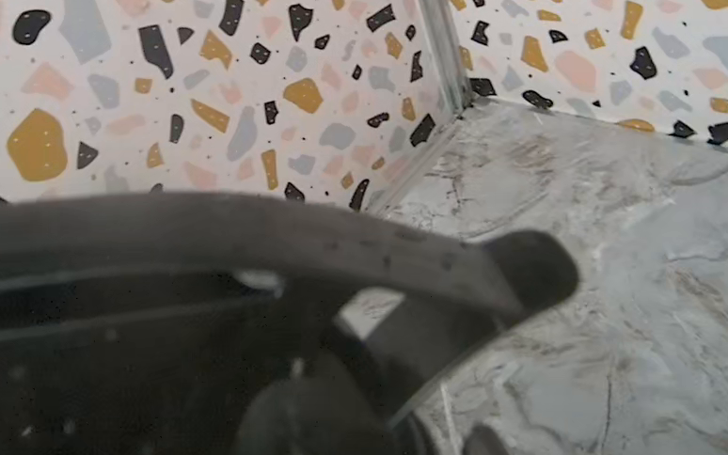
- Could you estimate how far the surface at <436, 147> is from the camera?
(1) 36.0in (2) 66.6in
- 1
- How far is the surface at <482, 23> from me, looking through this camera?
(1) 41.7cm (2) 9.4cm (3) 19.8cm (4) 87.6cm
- 4
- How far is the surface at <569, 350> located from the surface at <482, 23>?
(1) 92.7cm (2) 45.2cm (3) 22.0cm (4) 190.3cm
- 2
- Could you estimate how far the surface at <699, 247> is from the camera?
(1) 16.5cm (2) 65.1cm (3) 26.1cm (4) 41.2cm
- 2
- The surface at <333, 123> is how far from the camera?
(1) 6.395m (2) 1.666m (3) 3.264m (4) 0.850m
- 4
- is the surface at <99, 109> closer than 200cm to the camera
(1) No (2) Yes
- 2
